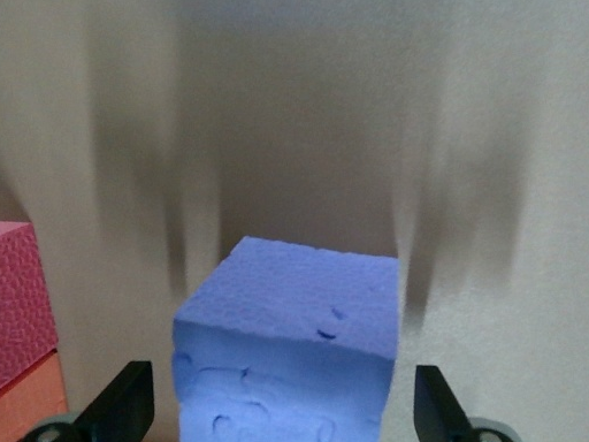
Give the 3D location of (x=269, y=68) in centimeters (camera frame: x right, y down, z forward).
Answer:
(-0.8, -5.2, 15.1)

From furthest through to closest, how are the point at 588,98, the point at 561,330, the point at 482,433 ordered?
the point at 561,330
the point at 588,98
the point at 482,433

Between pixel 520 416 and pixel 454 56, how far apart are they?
13.8cm

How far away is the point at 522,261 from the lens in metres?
0.153

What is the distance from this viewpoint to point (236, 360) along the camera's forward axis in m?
0.116

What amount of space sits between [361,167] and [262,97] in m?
0.042

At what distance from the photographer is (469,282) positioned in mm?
159

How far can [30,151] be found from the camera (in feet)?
0.590

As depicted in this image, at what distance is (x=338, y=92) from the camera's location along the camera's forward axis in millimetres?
148

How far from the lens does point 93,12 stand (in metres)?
0.157

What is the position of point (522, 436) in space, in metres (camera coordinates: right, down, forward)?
(0.091, 0.086, 0.173)

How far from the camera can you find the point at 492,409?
6.79 inches

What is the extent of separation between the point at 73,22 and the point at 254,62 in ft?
0.223

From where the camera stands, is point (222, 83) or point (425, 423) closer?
point (425, 423)

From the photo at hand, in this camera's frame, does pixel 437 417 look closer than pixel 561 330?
Yes

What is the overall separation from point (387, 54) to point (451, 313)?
3.75 inches

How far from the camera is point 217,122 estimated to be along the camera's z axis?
0.525 ft

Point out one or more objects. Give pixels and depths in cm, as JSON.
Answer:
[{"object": "purple cube", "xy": [283, 371], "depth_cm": 11.4}]
